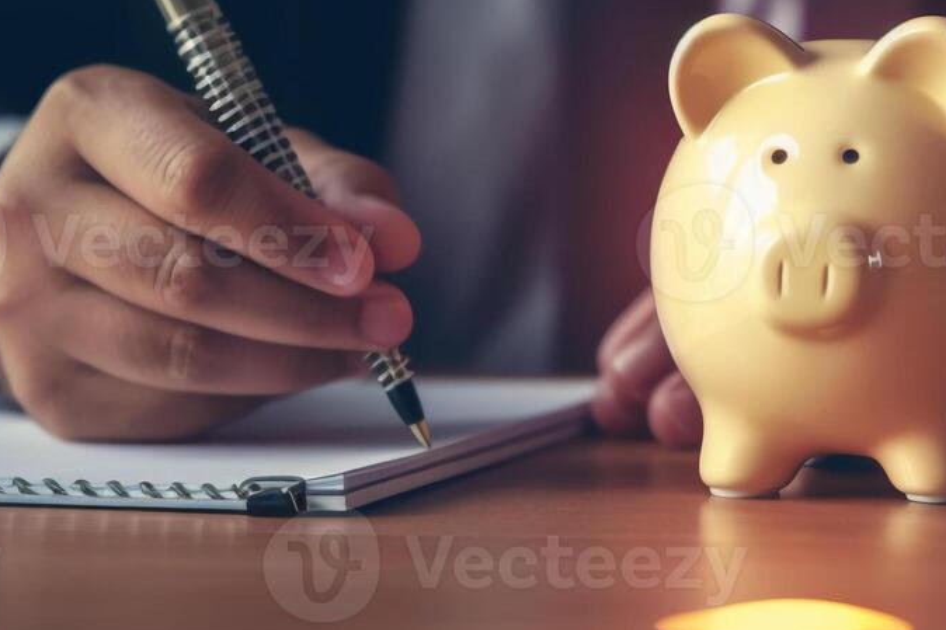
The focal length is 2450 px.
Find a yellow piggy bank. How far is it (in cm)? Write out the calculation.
Position in the image: (844, 250)
Edges: (823, 44), (893, 486)
Apparent size = sqrt((893 - 823)^2 + (486 - 44)^2) = 448 px
Actual size ≈ 9.1 cm
Distance = focal length * actual size / apparent size = 2450 * 9.1 / 448 = 49.8 cm
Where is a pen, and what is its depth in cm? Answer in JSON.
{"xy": [242, 101], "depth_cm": 55.2}
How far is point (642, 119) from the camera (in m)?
0.790
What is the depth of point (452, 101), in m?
0.828
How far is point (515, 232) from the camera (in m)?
0.842
